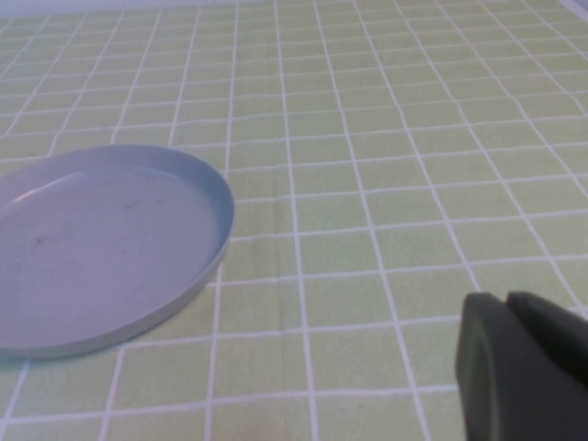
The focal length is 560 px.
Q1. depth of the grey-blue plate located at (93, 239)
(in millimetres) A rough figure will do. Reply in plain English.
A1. 355 mm or so.

